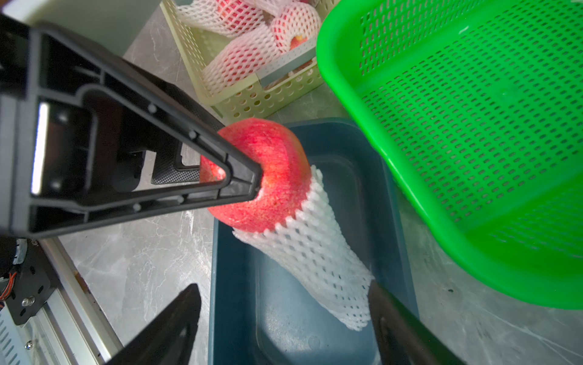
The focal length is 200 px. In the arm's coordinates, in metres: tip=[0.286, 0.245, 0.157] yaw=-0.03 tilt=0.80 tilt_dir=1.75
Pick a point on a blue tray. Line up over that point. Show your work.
Blue tray: pixel (270, 325)
Going straight down, the gripper lands at: (298, 283)
Error right in the image ≈ -0.048 m
Error up in the image ≈ -0.054 m
Image right, in the arm's axes = (cos(yaw), sin(yaw)) = (cos(-0.03), sin(-0.03)) = (1.000, -0.030)
Image up, in the arm's axes = (-sin(yaw), cos(yaw)) = (0.030, 1.000)
Move = error right × image right + error up × image up = -0.048 × (1.000, -0.030) + (-0.054) × (0.030, 1.000) = (-0.050, -0.053) m
Goal = tip + move = (0.286, 0.245) + (-0.050, -0.053) = (0.236, 0.192) m
Length of the move = √((-0.050)² + (-0.053)²) = 0.073 m
Lined up already (within 0.02 m)? 0.073 ≥ 0.02, so no
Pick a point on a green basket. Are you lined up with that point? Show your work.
Green basket: pixel (456, 81)
Going straight down, the gripper lands at: (298, 283)
Error right in the image ≈ 0.180 m
Error up in the image ≈ 0.201 m
Image right, in the arm's axes = (cos(yaw), sin(yaw)) = (cos(-0.03), sin(-0.03)) = (1.000, -0.030)
Image up, in the arm's axes = (-sin(yaw), cos(yaw)) = (0.030, 1.000)
Move = error right × image right + error up × image up = 0.180 × (1.000, -0.030) + 0.201 × (0.030, 1.000) = (0.186, 0.196) m
Goal = tip + move = (0.286, 0.245) + (0.186, 0.196) = (0.472, 0.441) m
Length of the move = √(0.186² + 0.196²) = 0.270 m
Lined up (within 0.02 m)? 0.270 ≥ 0.02, so no
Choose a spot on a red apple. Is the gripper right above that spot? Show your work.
Red apple: pixel (262, 138)
Going straight down, the gripper lands at: (298, 283)
Error right in the image ≈ -0.010 m
Error up in the image ≈ 0.067 m
Image right, in the arm's axes = (cos(yaw), sin(yaw)) = (cos(-0.03), sin(-0.03)) = (1.000, -0.030)
Image up, in the arm's axes = (-sin(yaw), cos(yaw)) = (0.030, 1.000)
Move = error right × image right + error up × image up = -0.010 × (1.000, -0.030) + 0.067 × (0.030, 1.000) = (-0.008, 0.067) m
Goal = tip + move = (0.286, 0.245) + (-0.008, 0.067) = (0.278, 0.312) m
Length of the move = √((-0.008)² + 0.067²) = 0.067 m
Lined up (within 0.02 m)? 0.067 ≥ 0.02, so no
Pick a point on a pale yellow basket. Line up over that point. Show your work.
Pale yellow basket: pixel (243, 100)
Going straight down, the gripper lands at: (298, 283)
Error right in the image ≈ -0.073 m
Error up in the image ≈ 0.177 m
Image right, in the arm's axes = (cos(yaw), sin(yaw)) = (cos(-0.03), sin(-0.03)) = (1.000, -0.030)
Image up, in the arm's axes = (-sin(yaw), cos(yaw)) = (0.030, 1.000)
Move = error right × image right + error up × image up = -0.073 × (1.000, -0.030) + 0.177 × (0.030, 1.000) = (-0.068, 0.179) m
Goal = tip + move = (0.286, 0.245) + (-0.068, 0.179) = (0.218, 0.424) m
Length of the move = √((-0.068)² + 0.179²) = 0.191 m
Lined up already (within 0.02 m)? 0.191 ≥ 0.02, so no
